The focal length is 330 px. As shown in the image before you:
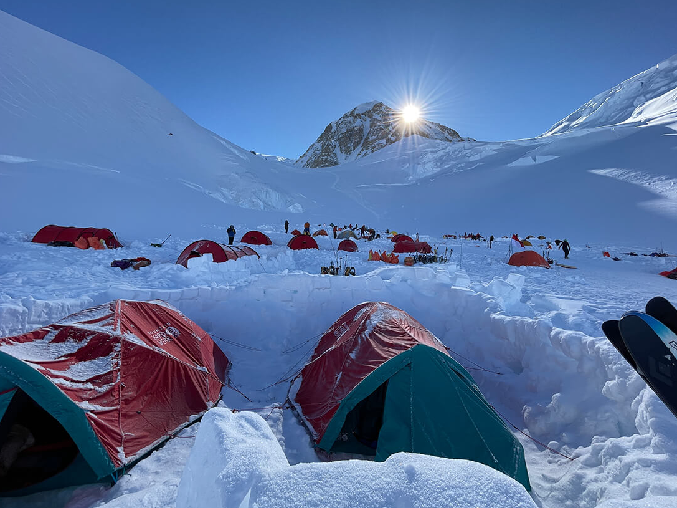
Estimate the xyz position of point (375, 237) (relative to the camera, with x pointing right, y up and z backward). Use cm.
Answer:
(280, 129, -2454)

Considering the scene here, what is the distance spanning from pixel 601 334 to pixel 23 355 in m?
6.82

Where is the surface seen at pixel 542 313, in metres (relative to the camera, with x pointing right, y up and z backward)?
(3.78, -1.09, -6.12)

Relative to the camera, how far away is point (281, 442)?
3.67 m

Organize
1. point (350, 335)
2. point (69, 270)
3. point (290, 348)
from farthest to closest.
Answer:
point (69, 270)
point (290, 348)
point (350, 335)

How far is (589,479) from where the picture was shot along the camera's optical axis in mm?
2901

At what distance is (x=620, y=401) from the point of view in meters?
3.35

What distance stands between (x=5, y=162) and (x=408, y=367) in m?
30.6

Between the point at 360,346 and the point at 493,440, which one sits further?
the point at 360,346

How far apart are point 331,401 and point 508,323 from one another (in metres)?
3.04

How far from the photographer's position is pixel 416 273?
25.1 ft

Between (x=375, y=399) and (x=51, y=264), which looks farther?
(x=51, y=264)

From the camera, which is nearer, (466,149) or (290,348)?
(290,348)

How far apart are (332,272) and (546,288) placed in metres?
6.12

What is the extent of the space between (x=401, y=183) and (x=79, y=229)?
4228cm

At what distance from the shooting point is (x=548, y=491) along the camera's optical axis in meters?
3.04

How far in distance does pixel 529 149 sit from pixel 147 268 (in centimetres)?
5656

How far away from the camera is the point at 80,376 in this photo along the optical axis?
128 inches

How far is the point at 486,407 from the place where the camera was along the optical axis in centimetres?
339

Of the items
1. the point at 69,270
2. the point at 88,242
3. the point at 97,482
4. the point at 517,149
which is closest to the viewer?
the point at 97,482

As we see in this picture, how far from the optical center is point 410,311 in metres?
6.63

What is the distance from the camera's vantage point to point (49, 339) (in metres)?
3.50

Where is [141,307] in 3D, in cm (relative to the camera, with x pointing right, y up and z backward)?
(-269, -72, -444)
